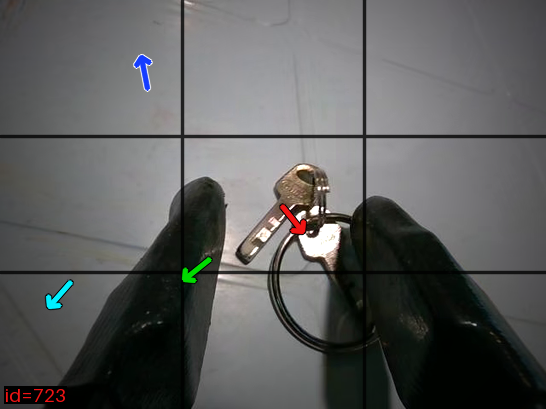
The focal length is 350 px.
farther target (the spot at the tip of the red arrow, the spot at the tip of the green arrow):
the spot at the tip of the red arrow
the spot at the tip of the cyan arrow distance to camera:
86 mm
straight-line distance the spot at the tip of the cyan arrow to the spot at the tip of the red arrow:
72 mm
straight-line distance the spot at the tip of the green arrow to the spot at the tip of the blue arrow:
101 mm
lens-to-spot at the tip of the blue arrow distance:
130 mm
